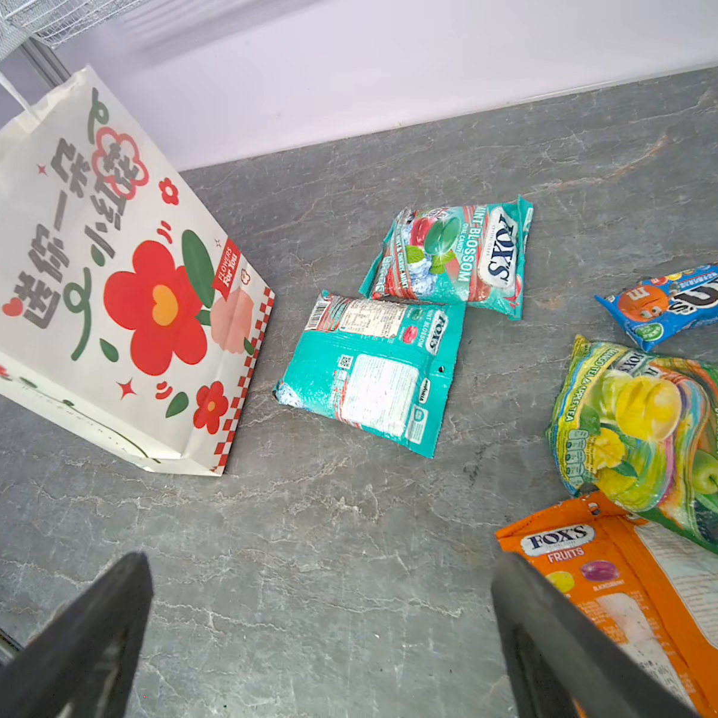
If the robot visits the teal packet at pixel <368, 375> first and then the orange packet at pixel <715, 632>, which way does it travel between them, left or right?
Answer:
Right
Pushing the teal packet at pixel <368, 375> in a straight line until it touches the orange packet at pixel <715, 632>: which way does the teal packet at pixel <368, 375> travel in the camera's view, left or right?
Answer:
Right
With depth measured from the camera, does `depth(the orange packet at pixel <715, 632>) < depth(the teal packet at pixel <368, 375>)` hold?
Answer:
Yes
